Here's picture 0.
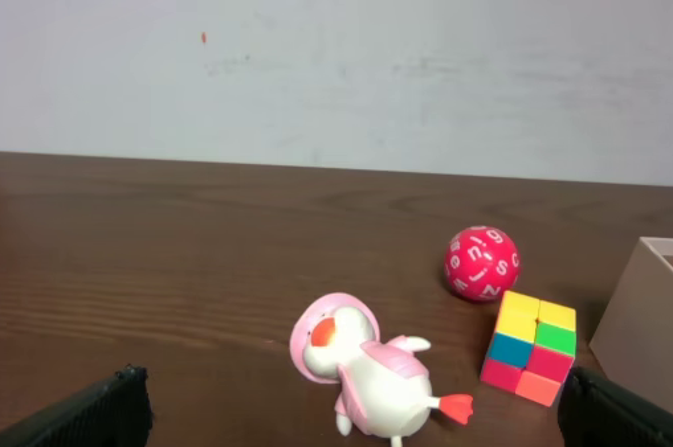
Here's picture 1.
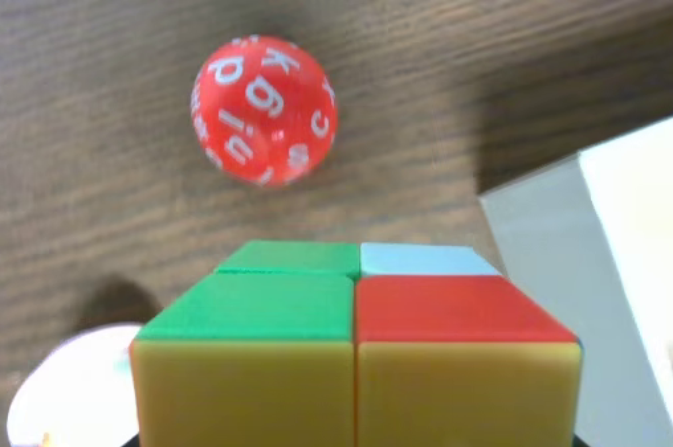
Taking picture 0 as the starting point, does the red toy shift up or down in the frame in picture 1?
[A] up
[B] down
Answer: A
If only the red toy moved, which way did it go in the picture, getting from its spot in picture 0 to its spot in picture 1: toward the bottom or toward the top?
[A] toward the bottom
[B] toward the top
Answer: B
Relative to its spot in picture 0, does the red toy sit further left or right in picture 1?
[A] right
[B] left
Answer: B
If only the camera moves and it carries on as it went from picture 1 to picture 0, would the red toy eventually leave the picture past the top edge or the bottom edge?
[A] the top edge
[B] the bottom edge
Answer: B
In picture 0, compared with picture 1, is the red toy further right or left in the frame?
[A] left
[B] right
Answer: B
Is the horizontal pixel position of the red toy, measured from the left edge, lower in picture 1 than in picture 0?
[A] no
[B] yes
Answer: B
